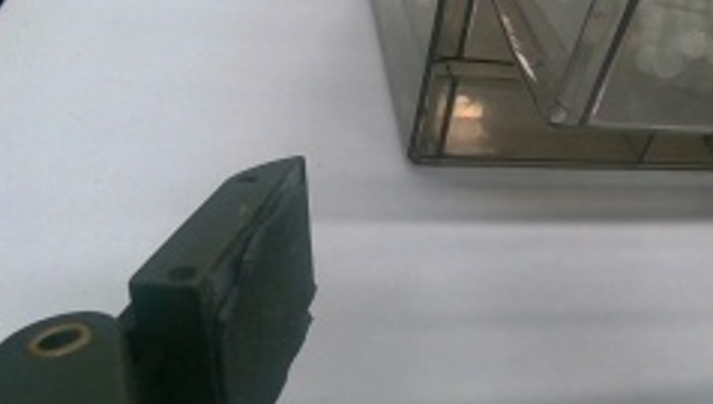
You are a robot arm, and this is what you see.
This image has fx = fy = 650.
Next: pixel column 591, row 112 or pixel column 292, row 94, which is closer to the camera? Pixel column 591, row 112, it seems.
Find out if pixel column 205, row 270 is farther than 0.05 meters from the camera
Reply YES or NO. YES.
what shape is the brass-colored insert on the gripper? It's a round ring with a hole in the middle.
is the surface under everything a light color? Yes, it's a whitish, pale grey surface.
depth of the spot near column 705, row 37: Its depth is about 0.104 meters.
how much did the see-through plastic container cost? I can't tell its price from the photo.
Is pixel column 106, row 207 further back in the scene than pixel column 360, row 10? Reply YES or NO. NO.
